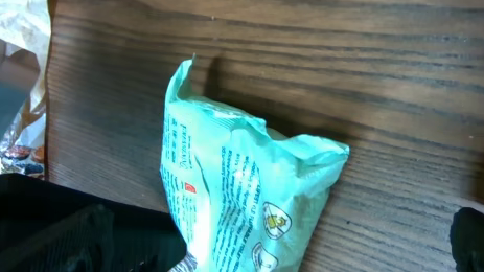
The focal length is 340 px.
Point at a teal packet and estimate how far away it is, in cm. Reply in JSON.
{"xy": [249, 178], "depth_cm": 12.6}
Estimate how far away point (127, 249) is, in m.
0.14
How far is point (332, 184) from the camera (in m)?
0.13
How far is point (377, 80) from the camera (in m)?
0.11
